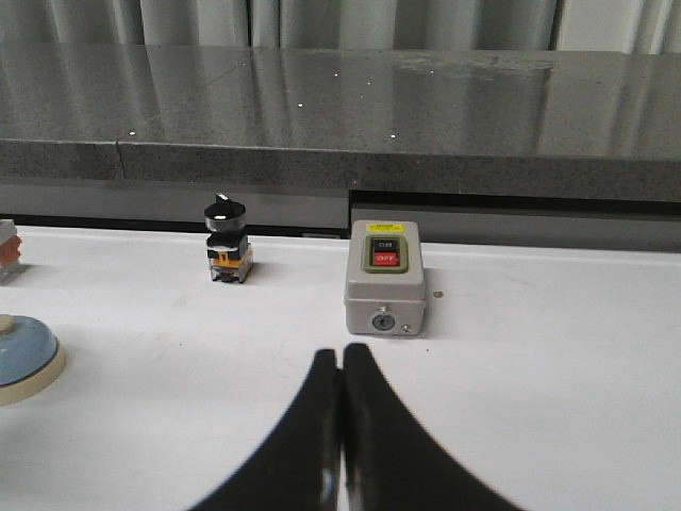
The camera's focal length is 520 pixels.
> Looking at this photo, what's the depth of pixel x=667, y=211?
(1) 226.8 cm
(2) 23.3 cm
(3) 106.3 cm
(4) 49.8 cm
(4) 49.8 cm
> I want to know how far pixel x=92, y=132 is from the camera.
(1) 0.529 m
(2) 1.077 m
(1) 0.529 m
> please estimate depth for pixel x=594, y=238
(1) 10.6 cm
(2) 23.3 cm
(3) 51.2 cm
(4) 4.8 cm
(3) 51.2 cm
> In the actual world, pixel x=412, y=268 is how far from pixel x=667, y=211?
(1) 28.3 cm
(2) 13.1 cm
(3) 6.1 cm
(1) 28.3 cm
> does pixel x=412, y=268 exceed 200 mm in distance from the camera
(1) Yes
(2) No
(1) Yes
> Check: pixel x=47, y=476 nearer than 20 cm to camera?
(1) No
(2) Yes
(1) No
